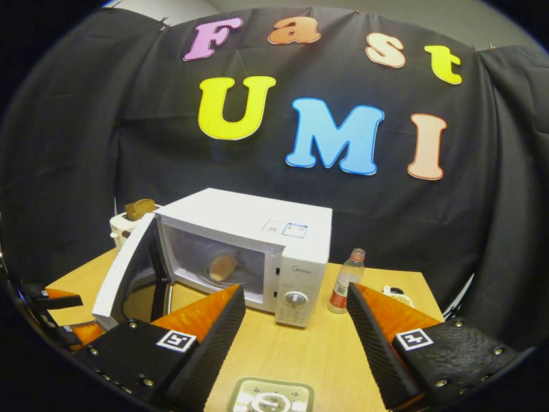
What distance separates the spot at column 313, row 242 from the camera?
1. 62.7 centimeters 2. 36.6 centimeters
2. 36.6 centimeters
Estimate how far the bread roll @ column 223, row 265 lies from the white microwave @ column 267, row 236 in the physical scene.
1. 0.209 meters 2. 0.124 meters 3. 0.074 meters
1. 0.209 meters
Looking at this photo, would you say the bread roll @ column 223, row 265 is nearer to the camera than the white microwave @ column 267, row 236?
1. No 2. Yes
1. No
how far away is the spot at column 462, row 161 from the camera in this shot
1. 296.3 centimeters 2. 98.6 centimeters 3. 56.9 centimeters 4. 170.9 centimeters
3. 56.9 centimeters
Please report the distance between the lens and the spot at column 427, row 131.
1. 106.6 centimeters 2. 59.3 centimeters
2. 59.3 centimeters
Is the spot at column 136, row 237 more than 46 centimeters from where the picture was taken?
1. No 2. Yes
1. No
